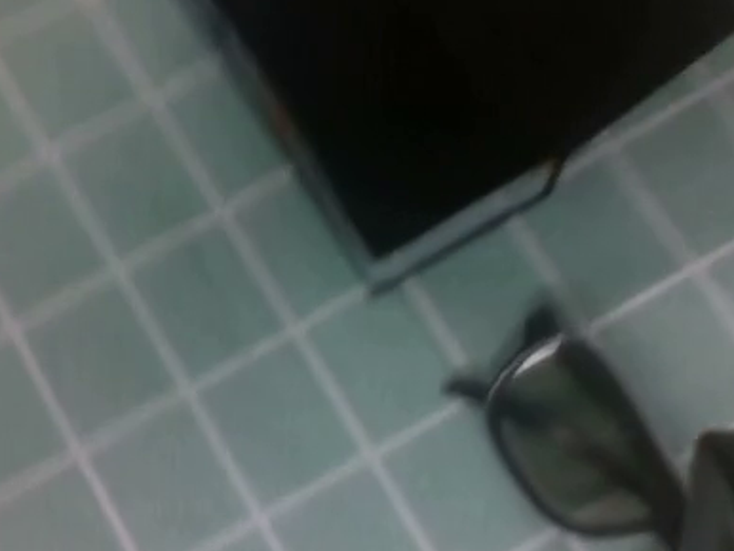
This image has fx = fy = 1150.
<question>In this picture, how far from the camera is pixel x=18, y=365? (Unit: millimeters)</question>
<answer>Somewhere near 387 millimeters.</answer>
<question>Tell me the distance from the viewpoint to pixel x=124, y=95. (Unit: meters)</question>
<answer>Roughly 0.413 meters.</answer>
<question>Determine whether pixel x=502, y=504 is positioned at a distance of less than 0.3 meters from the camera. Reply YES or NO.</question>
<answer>NO.</answer>
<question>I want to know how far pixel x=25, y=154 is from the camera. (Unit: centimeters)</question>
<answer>Its depth is about 40.8 centimeters.</answer>
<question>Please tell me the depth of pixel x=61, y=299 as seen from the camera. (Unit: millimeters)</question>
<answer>Roughly 393 millimeters from the viewpoint.</answer>
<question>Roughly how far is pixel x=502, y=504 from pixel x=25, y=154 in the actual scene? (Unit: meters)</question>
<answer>~0.205 meters</answer>
